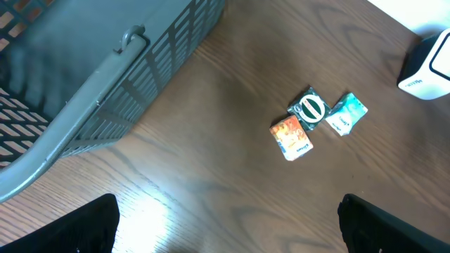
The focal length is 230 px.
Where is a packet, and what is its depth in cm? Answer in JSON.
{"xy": [310, 108], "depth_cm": 44.9}
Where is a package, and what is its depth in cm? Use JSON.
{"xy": [288, 132], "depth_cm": 42.9}
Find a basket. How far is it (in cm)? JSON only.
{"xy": [66, 84], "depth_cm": 40.6}
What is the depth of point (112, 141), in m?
0.366
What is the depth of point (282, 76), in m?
0.475
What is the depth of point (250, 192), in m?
0.437
